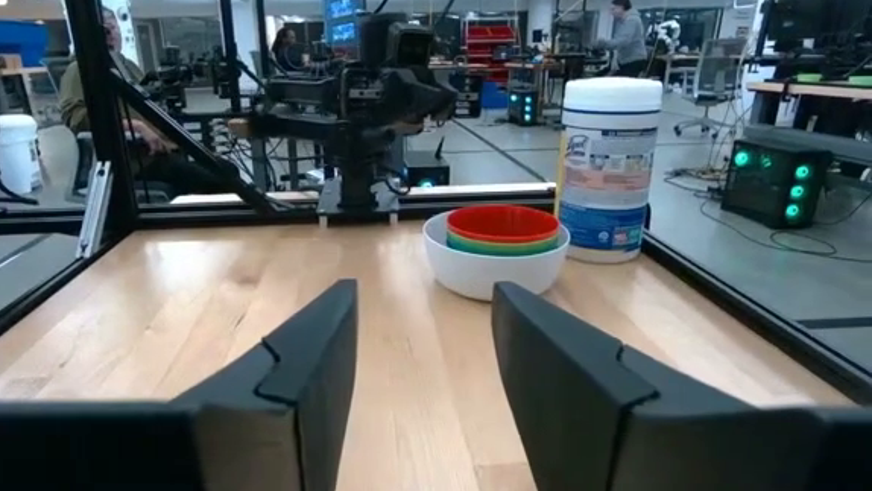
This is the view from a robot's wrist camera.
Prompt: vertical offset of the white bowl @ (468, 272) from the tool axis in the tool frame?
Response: down: 6.8 in

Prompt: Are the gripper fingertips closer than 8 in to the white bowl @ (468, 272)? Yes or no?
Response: no

